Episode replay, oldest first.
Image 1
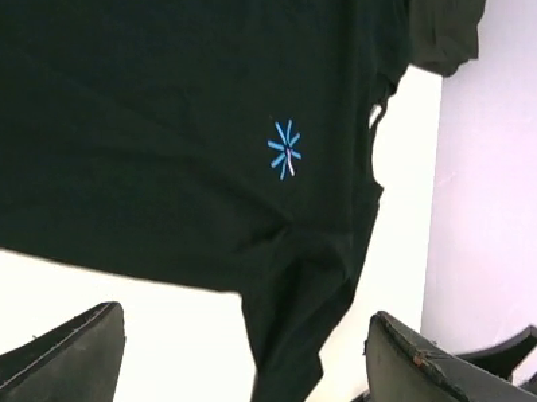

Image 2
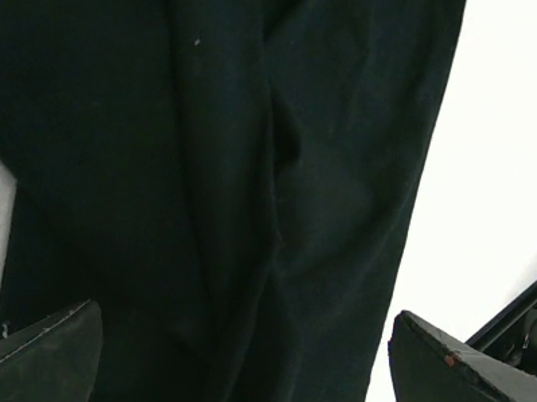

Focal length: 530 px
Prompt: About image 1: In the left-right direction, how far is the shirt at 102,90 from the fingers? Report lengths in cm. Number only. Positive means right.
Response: -9.3

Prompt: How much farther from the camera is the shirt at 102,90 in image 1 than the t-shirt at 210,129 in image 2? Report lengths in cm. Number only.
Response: 14.3

